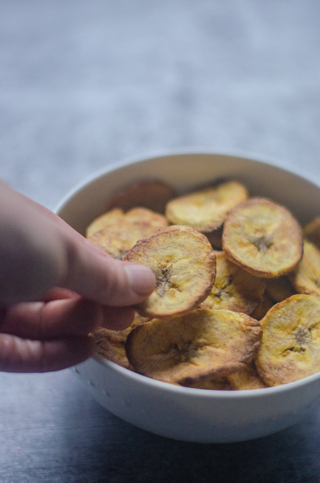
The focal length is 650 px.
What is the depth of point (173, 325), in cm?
24.3
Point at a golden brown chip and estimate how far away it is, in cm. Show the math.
Pixel: (194, 346)
Edges: (127, 355), (260, 336)
Size in pixels = sqrt((260 - 127)^2 + (355 - 336)^2) = 134 px
Physical size: about 5.0 cm
Depth = focal length * physical size / size in pixels = 650 * 5.0 / 134 = 24.3 cm
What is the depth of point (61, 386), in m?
0.288
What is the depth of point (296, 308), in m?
0.258
